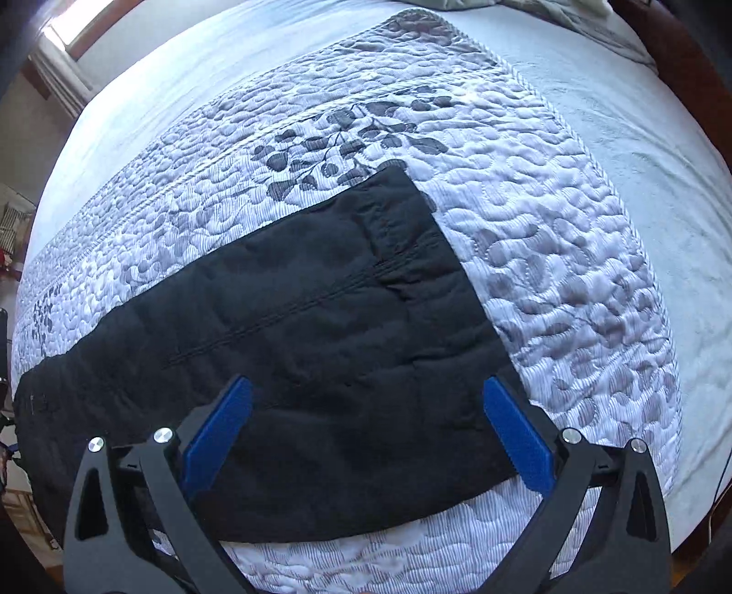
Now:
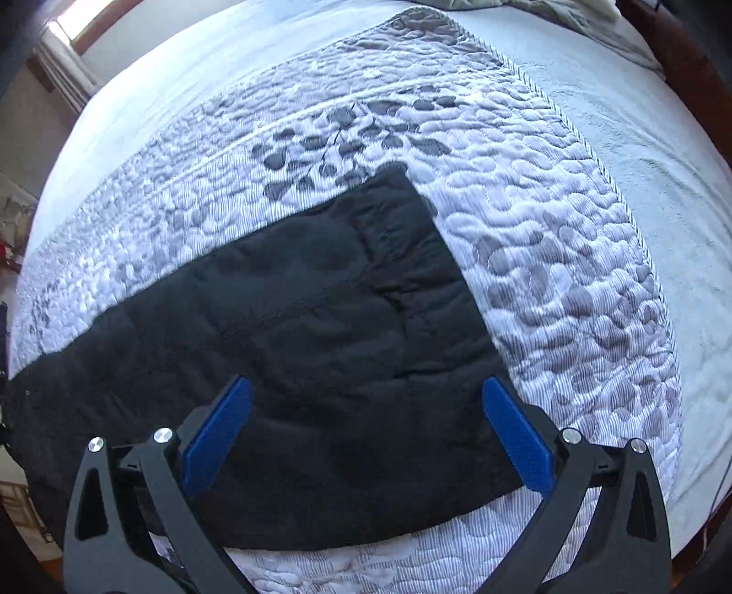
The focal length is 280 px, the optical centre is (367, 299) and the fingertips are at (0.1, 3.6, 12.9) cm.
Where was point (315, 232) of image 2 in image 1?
[319, 229]
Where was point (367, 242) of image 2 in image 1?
[370, 237]
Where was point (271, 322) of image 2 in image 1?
[281, 316]
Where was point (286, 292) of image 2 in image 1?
[293, 286]
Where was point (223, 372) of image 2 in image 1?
[235, 367]
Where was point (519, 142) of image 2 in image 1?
[513, 140]
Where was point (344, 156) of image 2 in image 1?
[345, 156]
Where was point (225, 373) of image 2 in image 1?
[235, 368]
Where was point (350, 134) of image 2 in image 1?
[350, 134]
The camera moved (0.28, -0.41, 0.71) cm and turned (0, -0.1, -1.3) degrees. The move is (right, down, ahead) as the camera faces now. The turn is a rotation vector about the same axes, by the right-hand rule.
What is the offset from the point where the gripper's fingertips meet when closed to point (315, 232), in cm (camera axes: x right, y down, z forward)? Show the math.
Same point in image 1: (319, 229)
Lens distortion: small
Without the rotation = (319, 229) rotated by (0, 0.1, 1.3) degrees = (321, 228)
Disparity in x = 321 − 315 = 6 px, too small to triangulate
Depth by eye ≈ 15.7 cm
Right of the camera ≈ -3.0 cm
Down from the camera ≈ -3.9 cm
Offset = (right, down, depth) − fingertips = (-3.0, -3.9, 15.7) − (0.1, 3.6, 12.9) = (-3.1, -7.5, 2.8) cm
Between the fingers? no
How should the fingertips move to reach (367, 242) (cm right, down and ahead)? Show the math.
Same point in image 1: (370, 237)
Lens distortion: small
Without the rotation = (370, 237) rotated by (0, 0.1, 1.3) degrees = (372, 237)
Disparity in x = 372 − 367 = 5 px, too small to triangulate
Depth by eye ≈ 14.5 cm
Right of the camera = (x − centre x) × depth ÷ focal length = (367 − 367) × 14.5 ÷ 280 = 0.0 cm
Down from the camera = (y − centre y) × depth ÷ focal length = (242 − 299) × 14.5 ÷ 280 = -3.0 cm
Offset = (right, down, depth) − fingertips = (0.0, -3.0, 14.5) − (0.1, 3.6, 12.9) = (-0.1, -6.6, 1.6) cm
Between the fingers? no
